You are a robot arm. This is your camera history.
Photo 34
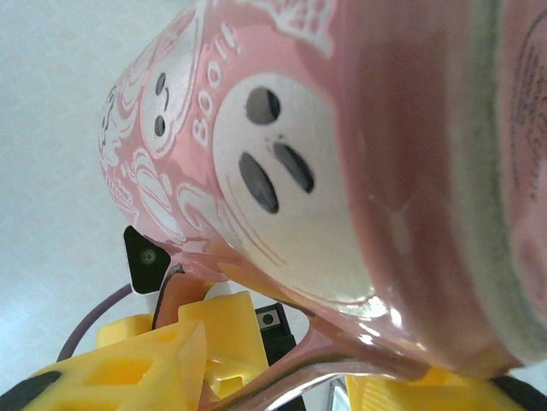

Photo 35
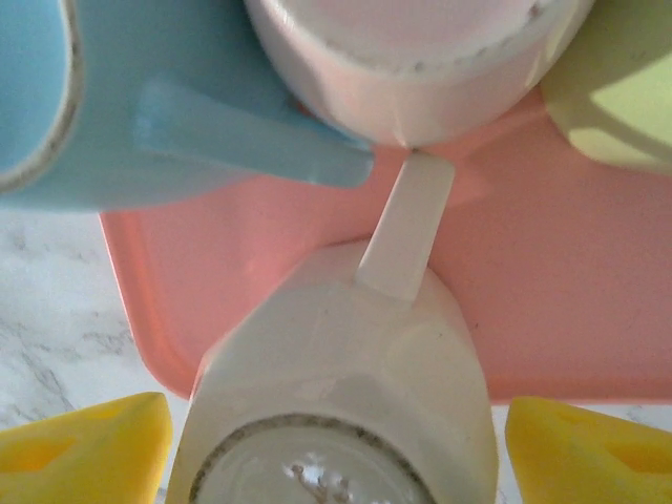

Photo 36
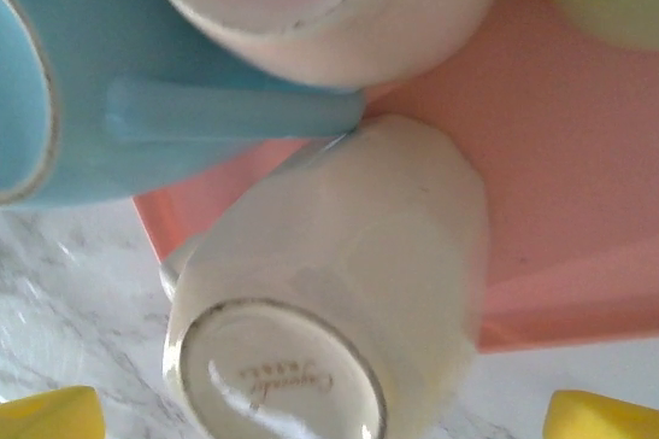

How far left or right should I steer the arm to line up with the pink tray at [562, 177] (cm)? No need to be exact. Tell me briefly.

For the pink tray at [562, 177]: 8 centimetres to the right.

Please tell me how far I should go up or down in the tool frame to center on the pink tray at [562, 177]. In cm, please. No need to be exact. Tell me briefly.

Just 2 centimetres up.

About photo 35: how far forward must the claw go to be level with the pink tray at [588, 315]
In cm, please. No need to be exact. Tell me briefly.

Close to 8 centimetres.

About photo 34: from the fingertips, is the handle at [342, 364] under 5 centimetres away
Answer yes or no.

Yes.

